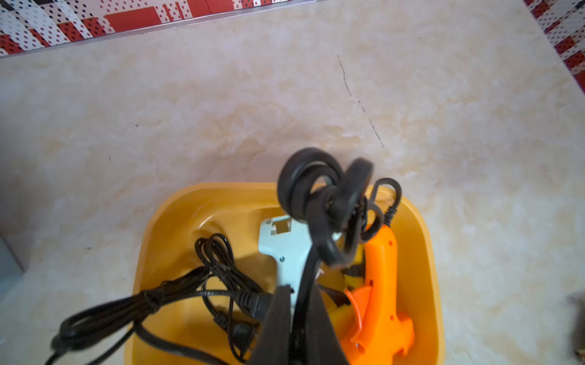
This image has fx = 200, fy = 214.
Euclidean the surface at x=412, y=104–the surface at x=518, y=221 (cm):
19.5
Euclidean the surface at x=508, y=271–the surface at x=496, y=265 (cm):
1.5
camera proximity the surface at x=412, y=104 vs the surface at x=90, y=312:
surface at x=90, y=312
